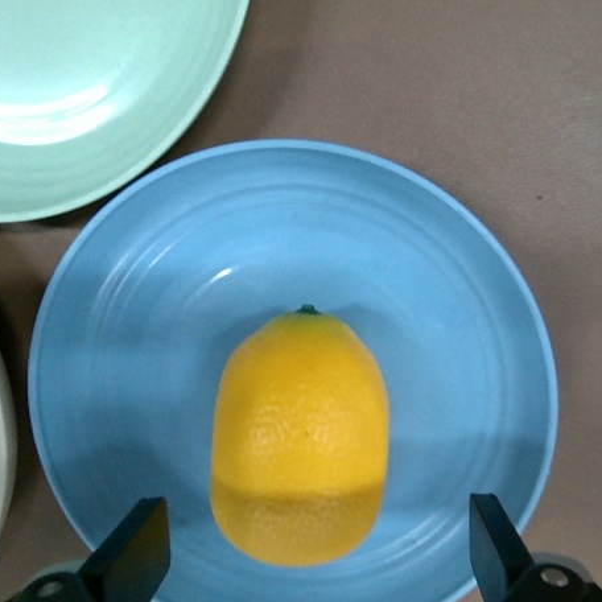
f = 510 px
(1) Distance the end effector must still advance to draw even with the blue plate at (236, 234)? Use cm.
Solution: About 3.7 cm along the axis.
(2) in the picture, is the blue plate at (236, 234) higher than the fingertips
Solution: Yes.
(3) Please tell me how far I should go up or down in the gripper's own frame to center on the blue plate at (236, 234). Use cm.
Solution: The TCP, moving up or down in the gripper frame to center on the blue plate at (236, 234), needs to go 8.8 cm up.
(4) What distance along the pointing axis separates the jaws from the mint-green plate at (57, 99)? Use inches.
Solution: Estimated 1.7 in.
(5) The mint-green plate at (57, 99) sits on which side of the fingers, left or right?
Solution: Left for the mint-green plate at (57, 99).
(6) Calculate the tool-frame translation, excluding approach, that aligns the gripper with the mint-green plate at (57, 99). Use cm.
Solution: Shift 9.9 cm to the left and 13.8 cm up.
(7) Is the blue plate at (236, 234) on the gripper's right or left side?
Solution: Left!
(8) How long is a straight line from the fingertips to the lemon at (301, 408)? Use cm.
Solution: Close to 3.6 cm.
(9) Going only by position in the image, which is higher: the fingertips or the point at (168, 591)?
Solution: The fingertips are higher in the image.
